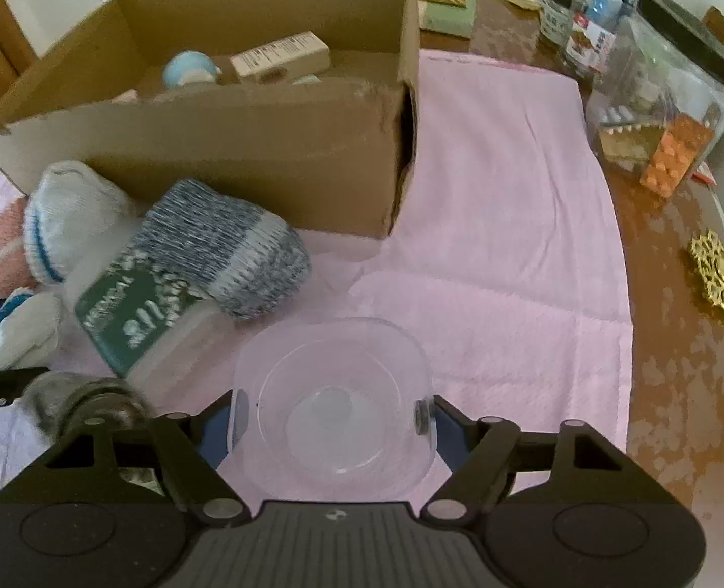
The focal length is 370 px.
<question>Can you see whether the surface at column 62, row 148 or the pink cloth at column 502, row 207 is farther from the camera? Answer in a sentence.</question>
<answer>My answer is the pink cloth at column 502, row 207.</answer>
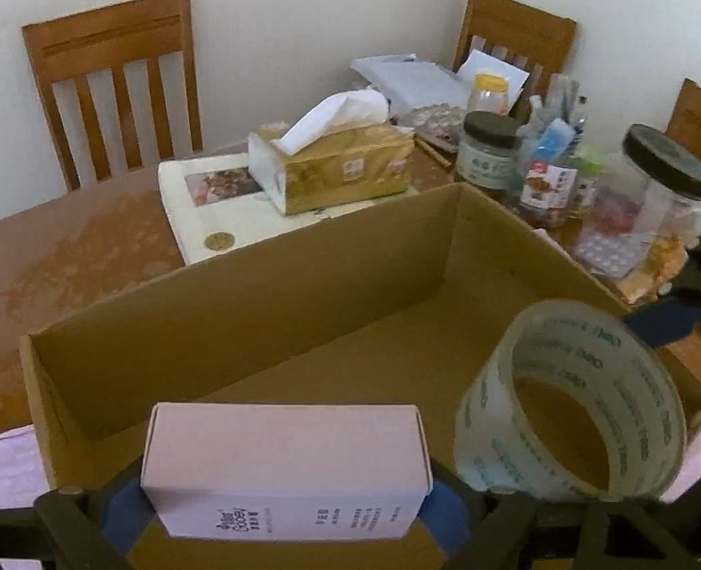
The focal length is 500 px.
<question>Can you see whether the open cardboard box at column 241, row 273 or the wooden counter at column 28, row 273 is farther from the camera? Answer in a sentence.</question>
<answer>My answer is the wooden counter.</answer>
